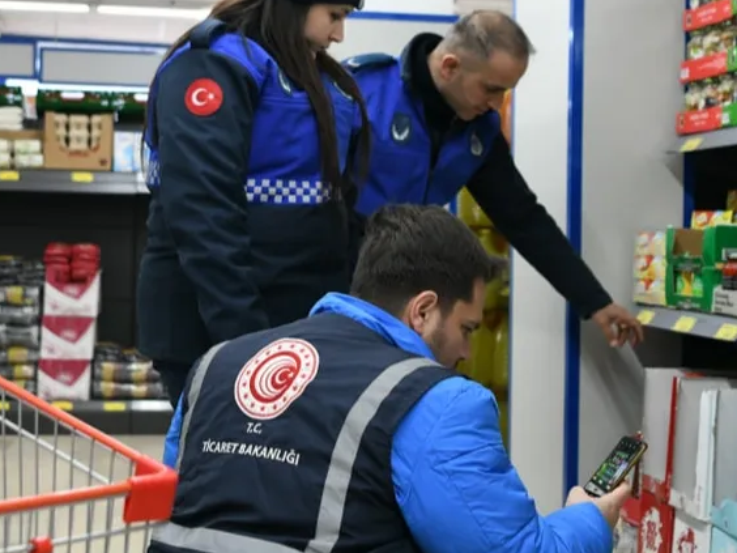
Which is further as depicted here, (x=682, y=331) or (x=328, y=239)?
(x=682, y=331)

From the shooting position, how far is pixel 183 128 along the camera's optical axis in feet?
7.75

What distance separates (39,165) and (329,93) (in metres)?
4.87

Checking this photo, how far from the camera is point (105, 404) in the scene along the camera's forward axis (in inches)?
279

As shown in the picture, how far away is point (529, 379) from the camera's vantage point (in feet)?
12.8

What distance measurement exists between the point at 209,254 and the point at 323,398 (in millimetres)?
698

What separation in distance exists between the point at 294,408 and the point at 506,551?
1.04ft

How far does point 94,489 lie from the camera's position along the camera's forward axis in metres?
1.24

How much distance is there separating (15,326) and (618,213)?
4327 millimetres

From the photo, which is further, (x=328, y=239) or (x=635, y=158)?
(x=635, y=158)

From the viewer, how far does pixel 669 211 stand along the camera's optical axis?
12.0ft

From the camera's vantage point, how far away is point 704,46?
3.48 metres

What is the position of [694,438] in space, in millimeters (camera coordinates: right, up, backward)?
(727, -361, -2952)

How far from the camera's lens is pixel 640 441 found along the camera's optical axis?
2190 millimetres

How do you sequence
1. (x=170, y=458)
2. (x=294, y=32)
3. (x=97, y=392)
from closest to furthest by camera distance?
(x=170, y=458) → (x=294, y=32) → (x=97, y=392)

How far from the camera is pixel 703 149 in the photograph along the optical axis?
11.5 feet

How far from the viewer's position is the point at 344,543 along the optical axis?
1617 millimetres

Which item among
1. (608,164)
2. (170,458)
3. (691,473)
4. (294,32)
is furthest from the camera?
(608,164)

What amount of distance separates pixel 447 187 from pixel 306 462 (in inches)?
62.8

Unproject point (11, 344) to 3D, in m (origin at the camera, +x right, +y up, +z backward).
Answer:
(-1.91, -0.36, -7.07)

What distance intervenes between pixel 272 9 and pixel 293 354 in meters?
0.97

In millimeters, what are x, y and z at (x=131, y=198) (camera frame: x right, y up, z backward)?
(-1420, 470, -7917)
